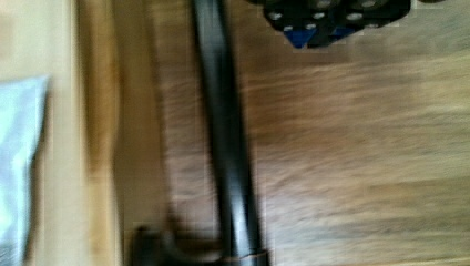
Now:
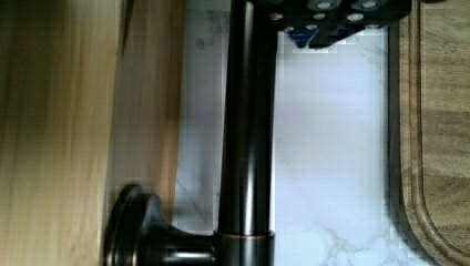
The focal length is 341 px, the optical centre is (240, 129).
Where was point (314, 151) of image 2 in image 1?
hidden
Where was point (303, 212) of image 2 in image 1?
hidden
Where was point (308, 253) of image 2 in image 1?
out of view
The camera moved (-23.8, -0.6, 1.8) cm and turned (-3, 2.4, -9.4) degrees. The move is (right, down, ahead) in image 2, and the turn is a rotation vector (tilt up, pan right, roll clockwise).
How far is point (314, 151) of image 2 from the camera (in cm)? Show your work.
Same point in image 1: hidden, so can't triangulate
Estimated depth ≈ 25.3 cm
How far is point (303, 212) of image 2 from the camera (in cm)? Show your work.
Same point in image 1: hidden, so can't triangulate
Estimated depth ≈ 24.7 cm
